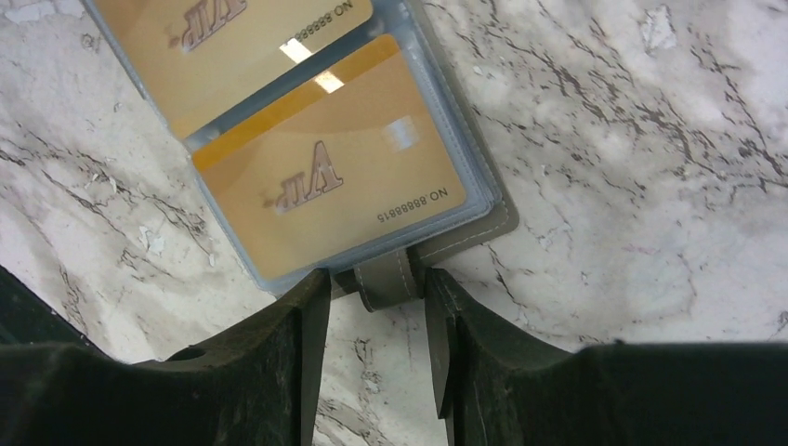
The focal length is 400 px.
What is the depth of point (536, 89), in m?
0.122
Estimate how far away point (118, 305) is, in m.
0.204
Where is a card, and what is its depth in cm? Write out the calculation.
Location: (329, 172)
Opposite edges: (290, 92), (365, 243)
Span in pixels = √((365 - 290)² + (243 - 92)²) = 169 px
Real span ≈ 5.1 cm
Depth = focal length × real span / span in pixels = 400 × 5.1 / 169 = 12.1 cm
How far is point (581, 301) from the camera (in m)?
0.142
